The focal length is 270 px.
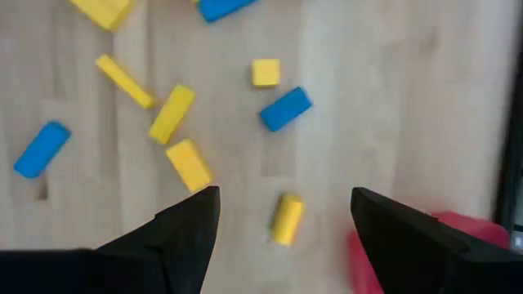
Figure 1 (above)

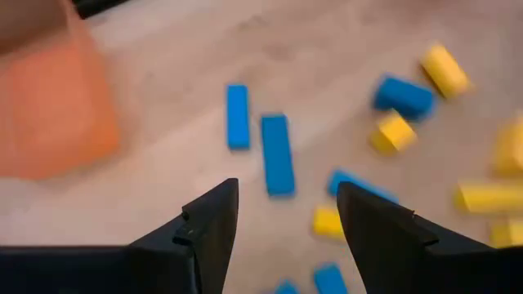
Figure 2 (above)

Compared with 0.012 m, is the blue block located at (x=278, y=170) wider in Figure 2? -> yes
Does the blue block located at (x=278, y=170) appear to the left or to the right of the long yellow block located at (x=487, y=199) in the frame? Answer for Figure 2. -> left
